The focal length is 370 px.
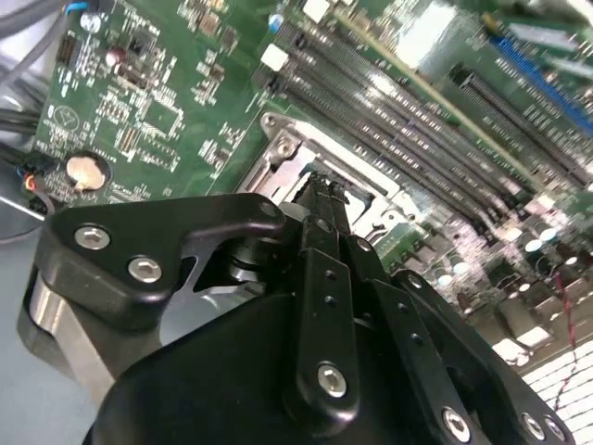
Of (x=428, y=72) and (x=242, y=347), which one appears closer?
(x=242, y=347)

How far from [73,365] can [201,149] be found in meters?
0.136

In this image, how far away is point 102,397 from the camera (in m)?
0.063

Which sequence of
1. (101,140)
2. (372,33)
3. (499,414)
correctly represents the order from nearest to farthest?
(499,414) → (372,33) → (101,140)

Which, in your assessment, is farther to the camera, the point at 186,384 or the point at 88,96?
the point at 88,96

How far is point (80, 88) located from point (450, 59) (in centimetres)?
17.1

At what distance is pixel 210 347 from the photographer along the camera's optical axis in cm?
6.6

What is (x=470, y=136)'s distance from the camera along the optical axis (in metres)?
0.177

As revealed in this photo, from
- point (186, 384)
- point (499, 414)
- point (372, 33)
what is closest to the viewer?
point (186, 384)

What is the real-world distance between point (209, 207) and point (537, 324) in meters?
0.214

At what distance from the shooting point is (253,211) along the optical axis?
0.346 feet

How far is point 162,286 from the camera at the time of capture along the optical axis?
0.069 m

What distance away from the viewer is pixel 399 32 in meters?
0.155

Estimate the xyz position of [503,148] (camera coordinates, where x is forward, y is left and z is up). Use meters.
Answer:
(0.182, -0.104, 0.036)

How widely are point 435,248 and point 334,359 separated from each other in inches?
6.46

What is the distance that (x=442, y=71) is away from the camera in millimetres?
163

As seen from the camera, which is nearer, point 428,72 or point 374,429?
point 374,429

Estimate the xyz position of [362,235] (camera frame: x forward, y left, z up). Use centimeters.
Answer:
(20.8, -3.8, -0.8)

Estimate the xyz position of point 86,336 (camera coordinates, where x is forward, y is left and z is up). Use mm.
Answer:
(65, 37, -20)

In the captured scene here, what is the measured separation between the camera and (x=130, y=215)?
8.0 centimetres

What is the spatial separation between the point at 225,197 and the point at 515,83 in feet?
0.474

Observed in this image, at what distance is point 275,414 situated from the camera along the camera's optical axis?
0.060 metres

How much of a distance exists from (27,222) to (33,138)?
0.048 meters
